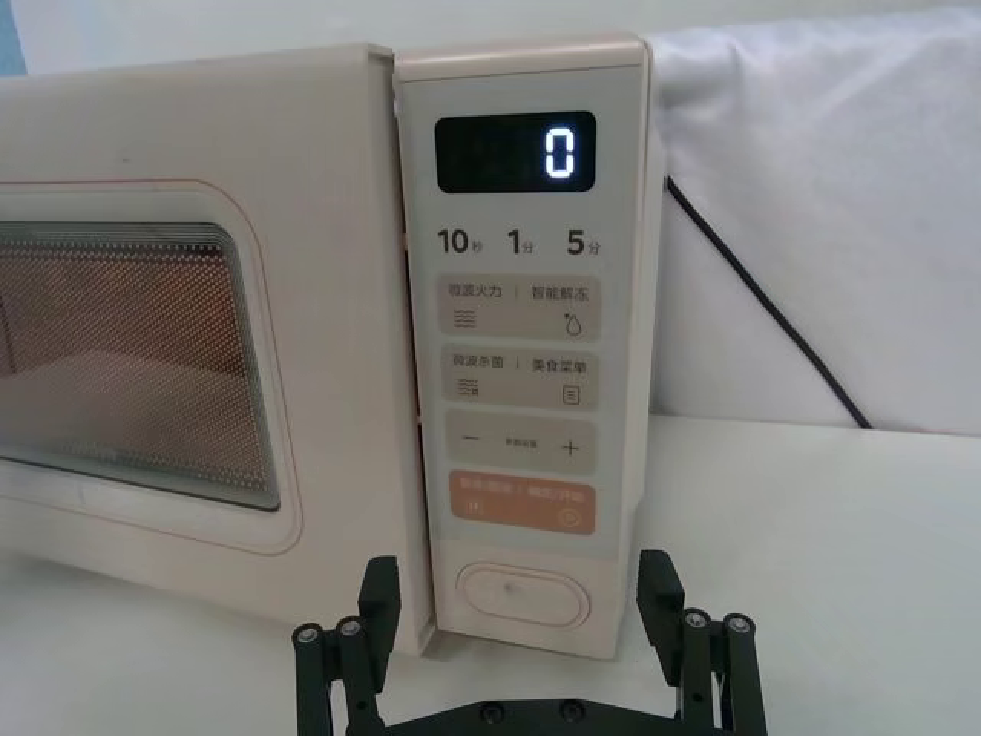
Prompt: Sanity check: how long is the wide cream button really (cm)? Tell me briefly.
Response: The true length of the wide cream button, not its pixel size, is 5.6 cm.

